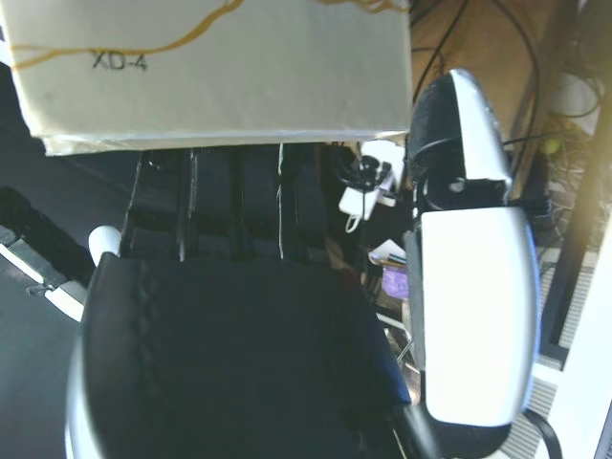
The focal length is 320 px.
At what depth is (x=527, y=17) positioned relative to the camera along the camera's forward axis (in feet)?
1.680

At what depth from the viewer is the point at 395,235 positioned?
81.1 centimetres

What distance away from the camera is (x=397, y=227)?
0.799 metres

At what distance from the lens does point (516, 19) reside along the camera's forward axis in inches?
20.26

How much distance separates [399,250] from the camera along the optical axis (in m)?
0.827
